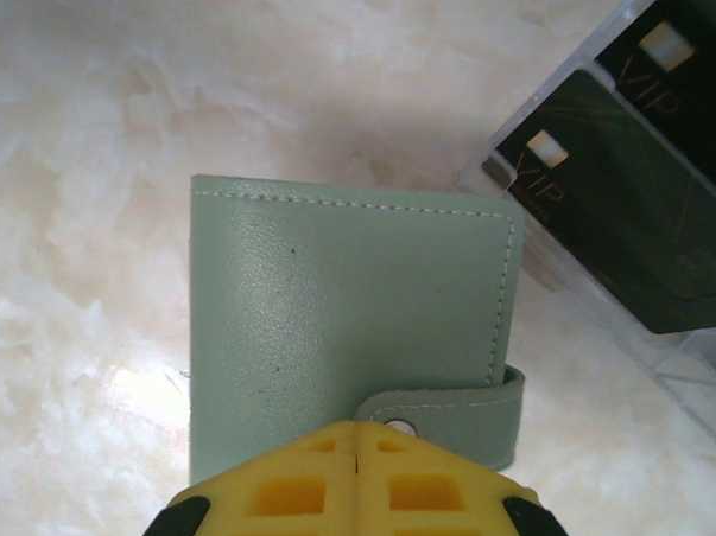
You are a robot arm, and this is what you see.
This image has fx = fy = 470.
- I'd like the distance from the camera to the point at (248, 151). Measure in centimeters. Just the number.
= 17.0
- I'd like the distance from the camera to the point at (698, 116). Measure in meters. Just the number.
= 0.120
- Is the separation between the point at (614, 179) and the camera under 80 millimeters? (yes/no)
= no
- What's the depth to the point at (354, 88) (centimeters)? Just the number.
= 16.8
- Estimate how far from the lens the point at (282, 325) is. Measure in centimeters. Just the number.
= 9.8
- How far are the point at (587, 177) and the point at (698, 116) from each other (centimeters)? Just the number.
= 2.9
